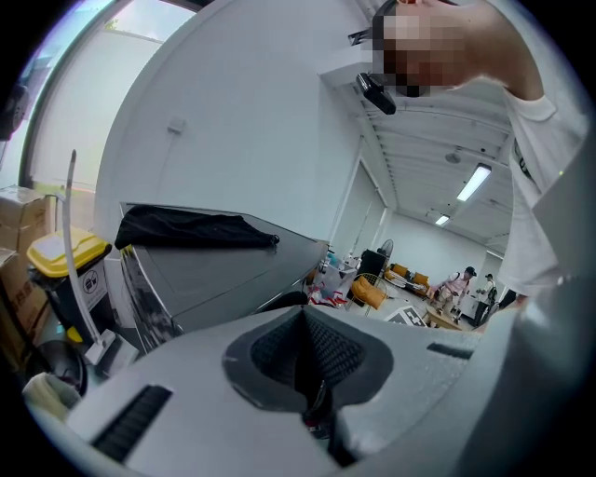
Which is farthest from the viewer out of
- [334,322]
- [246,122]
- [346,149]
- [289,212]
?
[346,149]

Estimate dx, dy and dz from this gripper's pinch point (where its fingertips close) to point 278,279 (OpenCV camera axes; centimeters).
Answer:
(-3.8, 1.2, 9.3)

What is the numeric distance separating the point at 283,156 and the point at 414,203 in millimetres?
4923

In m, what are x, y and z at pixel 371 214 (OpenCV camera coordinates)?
(2.079, -0.620, 3.818)

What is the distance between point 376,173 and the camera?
281.0cm

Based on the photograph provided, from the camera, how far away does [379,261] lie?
7.769ft

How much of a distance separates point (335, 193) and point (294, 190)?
76.9cm

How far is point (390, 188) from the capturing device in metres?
3.633

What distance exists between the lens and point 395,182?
325.6 cm

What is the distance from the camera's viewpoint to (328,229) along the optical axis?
6.651 feet

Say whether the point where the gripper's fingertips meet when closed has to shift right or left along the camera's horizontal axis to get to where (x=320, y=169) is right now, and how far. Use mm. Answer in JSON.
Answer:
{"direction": "right", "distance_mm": 230}

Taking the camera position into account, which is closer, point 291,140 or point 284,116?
point 284,116

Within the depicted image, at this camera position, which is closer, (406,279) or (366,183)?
(366,183)

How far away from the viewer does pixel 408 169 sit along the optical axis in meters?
2.384

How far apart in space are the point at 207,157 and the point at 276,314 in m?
1.003

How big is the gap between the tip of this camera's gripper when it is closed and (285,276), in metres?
0.115

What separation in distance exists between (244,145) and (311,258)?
0.943 m

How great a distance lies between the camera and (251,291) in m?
0.156

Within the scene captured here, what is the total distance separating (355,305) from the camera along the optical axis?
7.955ft

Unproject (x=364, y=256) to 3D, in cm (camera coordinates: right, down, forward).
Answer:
(127.5, 40.4, 260.5)

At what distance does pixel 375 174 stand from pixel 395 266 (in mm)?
4001

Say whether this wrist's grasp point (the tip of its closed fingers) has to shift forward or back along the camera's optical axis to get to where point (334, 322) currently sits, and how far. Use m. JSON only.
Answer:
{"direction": "back", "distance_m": 0.028}

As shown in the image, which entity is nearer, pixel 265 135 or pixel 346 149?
pixel 265 135

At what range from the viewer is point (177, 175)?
25.27 inches

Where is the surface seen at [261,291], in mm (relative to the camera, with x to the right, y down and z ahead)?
(-46, 67, 162)

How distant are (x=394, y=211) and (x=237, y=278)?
6.477m

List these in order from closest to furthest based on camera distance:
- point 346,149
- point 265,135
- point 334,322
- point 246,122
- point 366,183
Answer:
1. point 334,322
2. point 246,122
3. point 265,135
4. point 346,149
5. point 366,183
